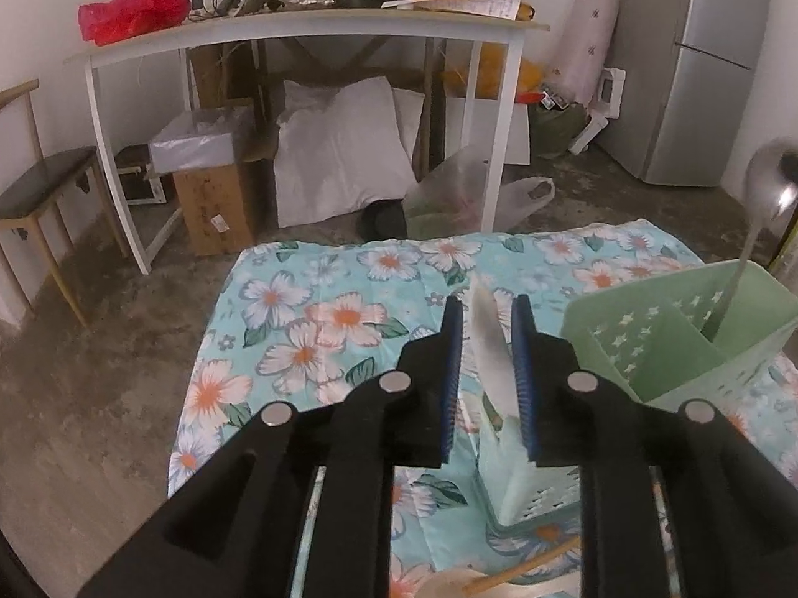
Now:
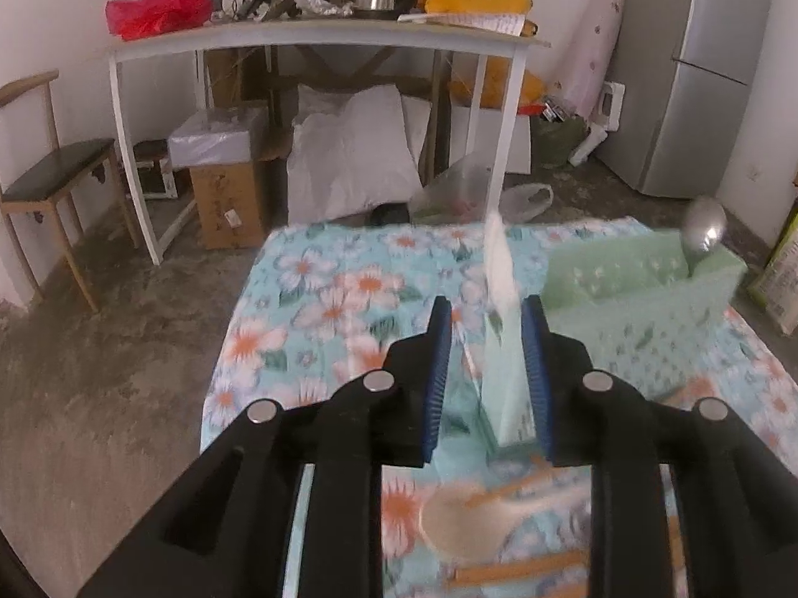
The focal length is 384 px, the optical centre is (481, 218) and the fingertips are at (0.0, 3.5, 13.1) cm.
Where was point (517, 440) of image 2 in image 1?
[521, 520]
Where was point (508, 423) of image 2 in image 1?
[510, 505]
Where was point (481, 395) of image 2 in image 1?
[478, 459]
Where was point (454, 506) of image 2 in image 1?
[450, 593]
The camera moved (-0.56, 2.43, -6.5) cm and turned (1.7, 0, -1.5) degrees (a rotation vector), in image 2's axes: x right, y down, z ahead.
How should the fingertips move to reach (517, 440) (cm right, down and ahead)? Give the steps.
In image 1: (521, 520)
Lens distortion: too large to triangulate
Depth by eye ~ 22.6 cm
Right of the camera ~ 2.4 cm
Down from the camera ~ 14.9 cm
From the fingertips = (right, down, depth) - fingertips = (2.4, 14.9, 22.6) - (0.0, 3.5, 13.1) = (2.4, 11.4, 9.5) cm
Between the fingers? no
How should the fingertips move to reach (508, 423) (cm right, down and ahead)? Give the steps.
In image 1: (510, 505)
Lens distortion: too large to triangulate
Depth by eye ~ 21.6 cm
Right of the camera ~ 1.7 cm
Down from the camera ~ 12.8 cm
From the fingertips = (right, down, depth) - fingertips = (1.7, 12.8, 21.6) - (0.0, 3.5, 13.1) = (1.7, 9.3, 8.5) cm
Between the fingers? no
